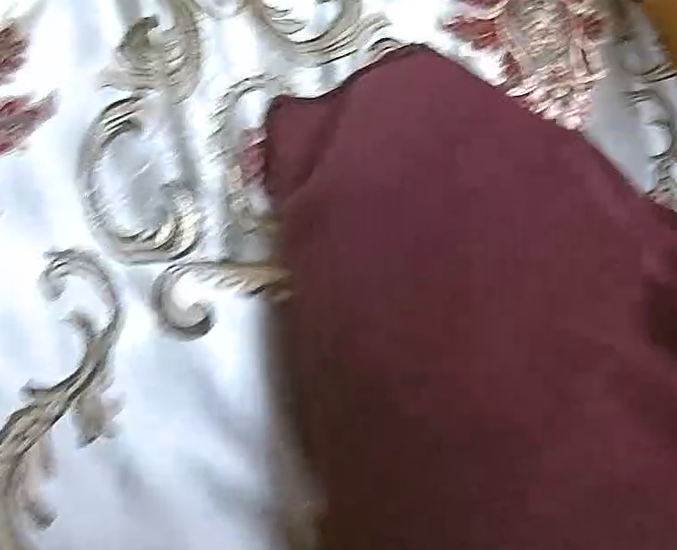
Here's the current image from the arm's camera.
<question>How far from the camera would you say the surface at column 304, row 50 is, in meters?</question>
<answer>~0.325 m.</answer>
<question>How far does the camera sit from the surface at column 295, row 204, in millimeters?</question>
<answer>~263 mm.</answer>
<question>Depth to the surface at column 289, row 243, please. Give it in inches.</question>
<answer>~10.0 in.</answer>
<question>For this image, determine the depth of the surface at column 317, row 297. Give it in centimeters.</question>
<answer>~22.4 cm.</answer>
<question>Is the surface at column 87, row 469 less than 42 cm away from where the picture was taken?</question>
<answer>Yes.</answer>
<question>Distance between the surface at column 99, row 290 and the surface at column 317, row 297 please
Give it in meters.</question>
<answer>~0.080 m.</answer>
